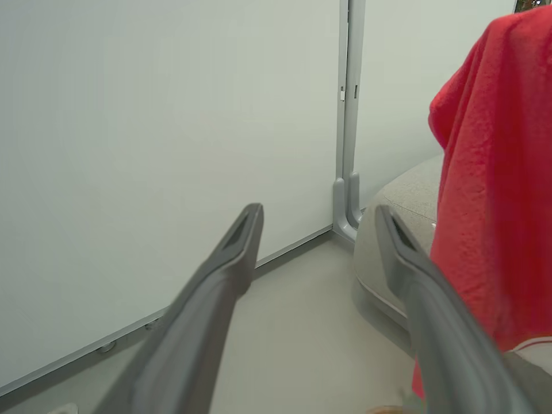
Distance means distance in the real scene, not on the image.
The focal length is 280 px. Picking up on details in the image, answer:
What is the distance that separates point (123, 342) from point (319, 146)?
665mm

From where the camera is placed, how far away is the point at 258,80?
22.65 inches

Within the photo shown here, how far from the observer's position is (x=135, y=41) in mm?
442

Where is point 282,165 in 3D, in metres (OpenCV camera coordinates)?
(0.017, -0.104, 0.692)

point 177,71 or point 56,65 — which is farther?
point 177,71

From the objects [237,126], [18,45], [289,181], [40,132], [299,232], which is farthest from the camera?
[299,232]

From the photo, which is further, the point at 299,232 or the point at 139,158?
the point at 299,232

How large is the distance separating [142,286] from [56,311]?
0.476ft

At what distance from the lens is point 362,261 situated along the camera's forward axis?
1.956 ft

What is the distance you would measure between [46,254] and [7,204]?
101 mm

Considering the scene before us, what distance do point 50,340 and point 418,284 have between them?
0.706 m

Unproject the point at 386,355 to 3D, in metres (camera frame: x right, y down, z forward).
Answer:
(0.238, 0.322, 0.585)

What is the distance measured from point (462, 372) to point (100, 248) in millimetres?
605

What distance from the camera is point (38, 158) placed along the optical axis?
1.445 feet

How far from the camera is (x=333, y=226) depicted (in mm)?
885

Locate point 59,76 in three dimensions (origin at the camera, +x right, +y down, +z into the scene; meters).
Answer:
(-0.305, -0.185, 0.413)

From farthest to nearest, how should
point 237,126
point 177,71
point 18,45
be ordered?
point 237,126, point 177,71, point 18,45

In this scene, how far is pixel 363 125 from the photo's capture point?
0.794m

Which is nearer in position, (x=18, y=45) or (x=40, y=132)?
(x=18, y=45)

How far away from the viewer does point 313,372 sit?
0.575m

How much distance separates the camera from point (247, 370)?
1.955 feet

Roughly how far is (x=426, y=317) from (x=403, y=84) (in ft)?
3.065

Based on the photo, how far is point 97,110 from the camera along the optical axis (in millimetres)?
454
